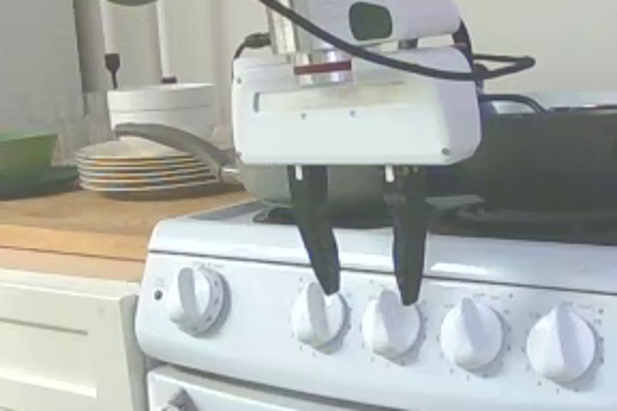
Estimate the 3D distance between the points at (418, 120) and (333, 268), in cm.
15.6
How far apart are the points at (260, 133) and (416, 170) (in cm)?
13.2
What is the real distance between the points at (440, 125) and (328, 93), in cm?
9.6
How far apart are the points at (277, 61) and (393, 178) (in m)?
0.122
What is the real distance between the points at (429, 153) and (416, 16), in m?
0.085
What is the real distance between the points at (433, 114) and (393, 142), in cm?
4.0
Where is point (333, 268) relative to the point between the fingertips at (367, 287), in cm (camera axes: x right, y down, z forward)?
-2.7, -1.1, 2.1
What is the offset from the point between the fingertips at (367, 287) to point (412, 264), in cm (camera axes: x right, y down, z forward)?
3.2, -2.1, -3.2
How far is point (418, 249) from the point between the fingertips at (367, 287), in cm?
5.6
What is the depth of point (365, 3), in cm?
52.8
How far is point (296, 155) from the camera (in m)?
0.603
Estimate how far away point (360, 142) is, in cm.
56.5
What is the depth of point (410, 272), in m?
0.578
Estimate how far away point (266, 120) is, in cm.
61.5
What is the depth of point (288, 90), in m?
0.600
